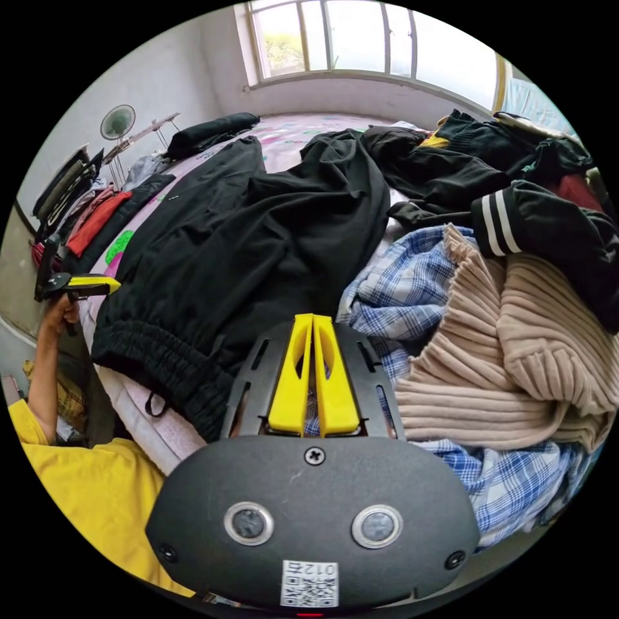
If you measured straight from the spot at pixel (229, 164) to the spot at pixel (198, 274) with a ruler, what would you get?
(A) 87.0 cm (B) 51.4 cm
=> (B) 51.4 cm
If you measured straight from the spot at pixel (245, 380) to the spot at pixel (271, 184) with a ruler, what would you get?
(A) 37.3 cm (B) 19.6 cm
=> (A) 37.3 cm
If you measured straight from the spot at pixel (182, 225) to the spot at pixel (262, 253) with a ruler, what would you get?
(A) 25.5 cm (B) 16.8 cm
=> (A) 25.5 cm
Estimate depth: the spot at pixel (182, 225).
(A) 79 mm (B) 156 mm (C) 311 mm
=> (C) 311 mm
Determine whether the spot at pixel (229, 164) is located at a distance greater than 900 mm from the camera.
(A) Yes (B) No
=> (B) No
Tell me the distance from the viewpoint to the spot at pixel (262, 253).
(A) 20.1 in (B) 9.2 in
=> (B) 9.2 in
